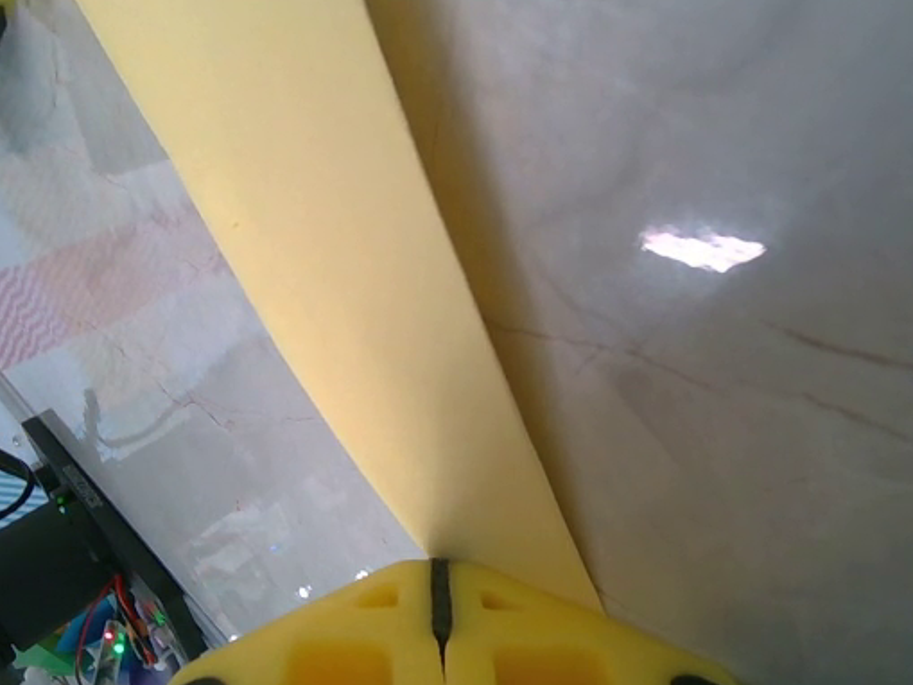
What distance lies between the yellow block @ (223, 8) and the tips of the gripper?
The gap between the jaw tips and the yellow block @ (223, 8) is about 3.0 inches.

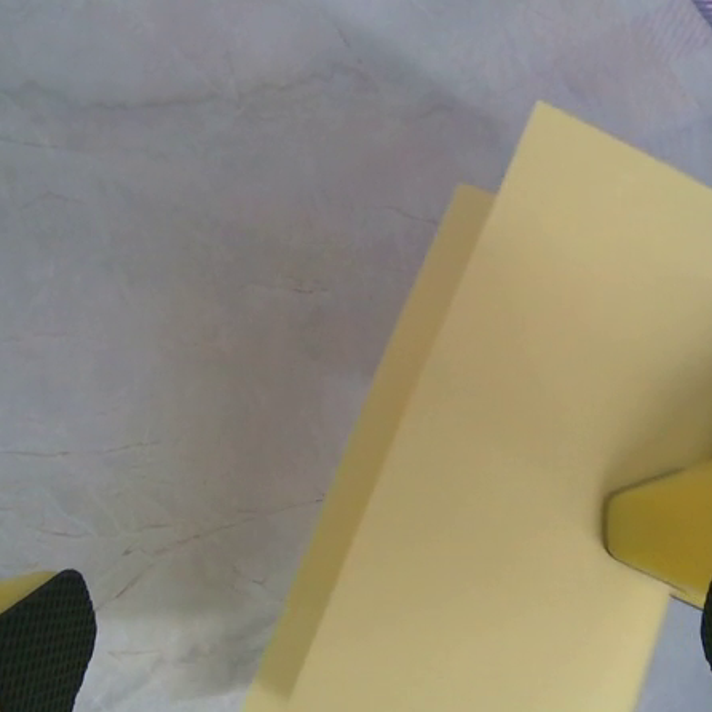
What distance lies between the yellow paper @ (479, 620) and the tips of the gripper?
The gap between the jaw tips and the yellow paper @ (479, 620) is about 2.4 inches.

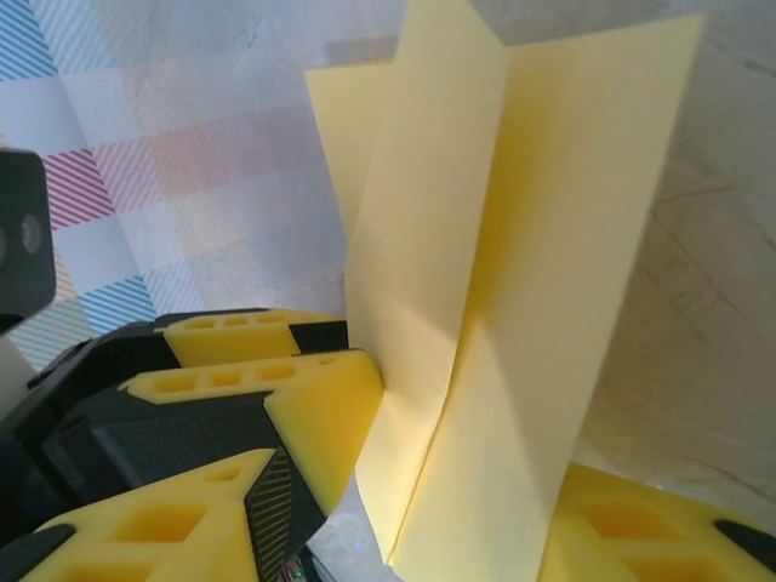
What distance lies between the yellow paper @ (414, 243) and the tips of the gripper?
The gap between the jaw tips and the yellow paper @ (414, 243) is about 2.0 inches.

